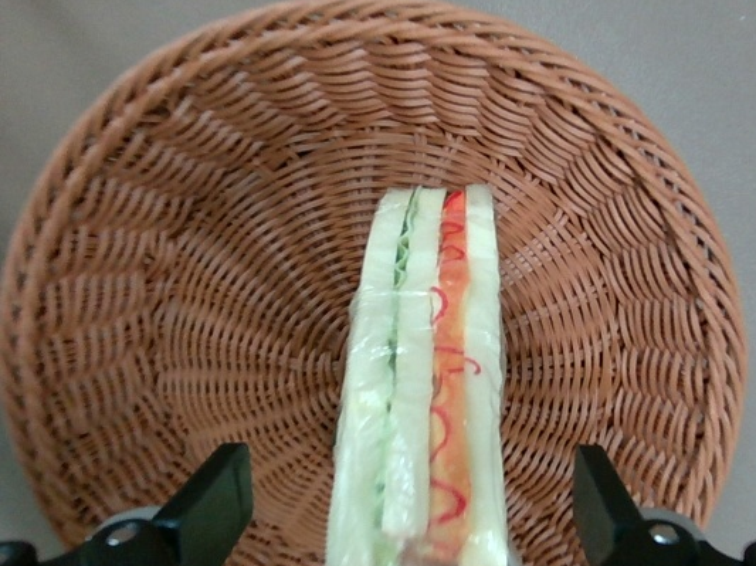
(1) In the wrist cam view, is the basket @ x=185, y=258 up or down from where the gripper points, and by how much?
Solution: Around 1.8 in up, I think.
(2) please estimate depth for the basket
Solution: Looks like 9.9 in.
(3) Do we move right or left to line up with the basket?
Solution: For the basket, it's left.
